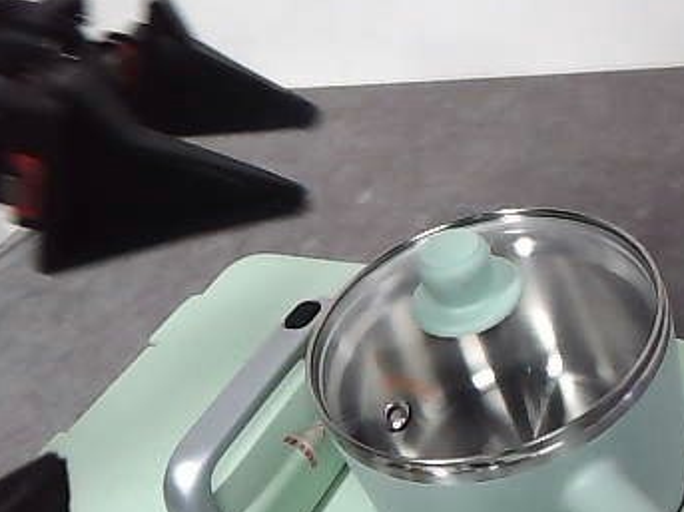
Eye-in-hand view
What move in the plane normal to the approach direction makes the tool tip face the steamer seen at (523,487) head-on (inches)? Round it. 2 inches right and 5 inches down
